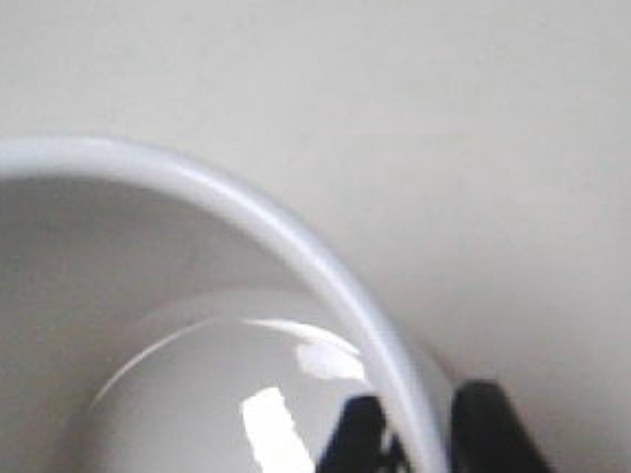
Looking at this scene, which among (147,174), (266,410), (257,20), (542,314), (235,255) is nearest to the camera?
(147,174)

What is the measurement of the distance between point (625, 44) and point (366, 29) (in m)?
0.055

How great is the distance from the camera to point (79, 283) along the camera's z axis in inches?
6.23

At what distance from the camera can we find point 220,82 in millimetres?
234

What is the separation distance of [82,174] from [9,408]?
65 mm

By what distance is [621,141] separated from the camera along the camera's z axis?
21.7 centimetres

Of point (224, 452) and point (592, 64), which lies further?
point (592, 64)

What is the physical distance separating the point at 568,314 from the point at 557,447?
0.026m

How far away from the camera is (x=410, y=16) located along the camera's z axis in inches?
9.06

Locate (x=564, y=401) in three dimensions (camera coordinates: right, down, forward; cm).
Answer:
(4.8, 3.2, 20.9)

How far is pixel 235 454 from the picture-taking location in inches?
7.20

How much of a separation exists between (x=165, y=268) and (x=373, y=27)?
93 millimetres

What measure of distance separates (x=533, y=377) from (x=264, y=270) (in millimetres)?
76

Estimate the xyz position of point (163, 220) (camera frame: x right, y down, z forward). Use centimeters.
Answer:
(-1.9, -0.2, 13.6)

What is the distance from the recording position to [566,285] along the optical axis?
8.39 inches

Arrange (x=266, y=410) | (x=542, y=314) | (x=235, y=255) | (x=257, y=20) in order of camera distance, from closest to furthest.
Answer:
(x=235, y=255) < (x=266, y=410) < (x=542, y=314) < (x=257, y=20)

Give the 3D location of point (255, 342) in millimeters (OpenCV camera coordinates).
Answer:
(-10, 18, 185)

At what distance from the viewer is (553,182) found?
21.8 centimetres

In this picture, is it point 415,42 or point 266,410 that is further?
point 415,42

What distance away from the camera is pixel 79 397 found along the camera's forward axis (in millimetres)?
184

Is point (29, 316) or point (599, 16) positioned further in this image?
point (599, 16)

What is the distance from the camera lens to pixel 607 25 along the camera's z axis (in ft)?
0.730

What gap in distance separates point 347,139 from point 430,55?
0.083 feet
